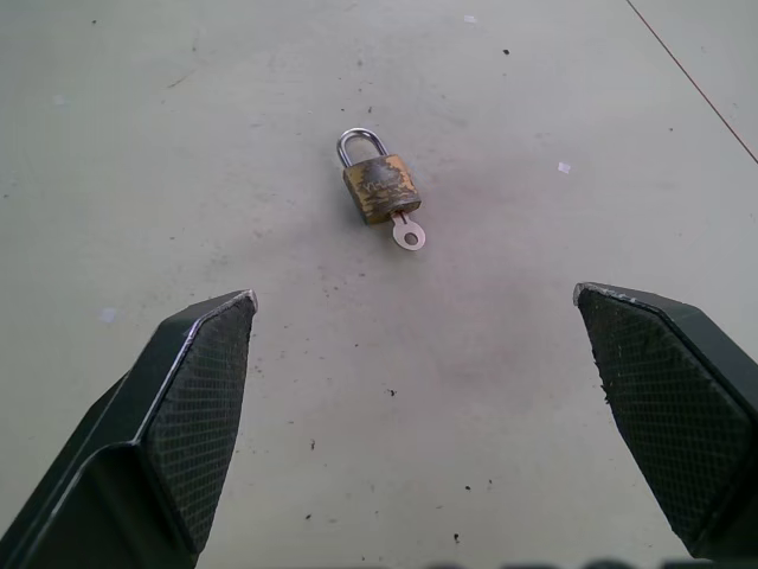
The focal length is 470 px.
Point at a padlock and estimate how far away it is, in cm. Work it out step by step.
Location: (380, 184)
Opposite edges: (355, 203), (409, 176)
Apparent size = √((409 - 355)² + (203 - 176)²) = 60 px
Actual size ≈ 2.4 cm
Distance from the camera = focal length × actual size / apparent size = 470 × 2.4 / 60 = 18.8 cm
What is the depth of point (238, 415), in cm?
9.0
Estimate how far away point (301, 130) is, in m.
0.204
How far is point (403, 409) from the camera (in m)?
0.157
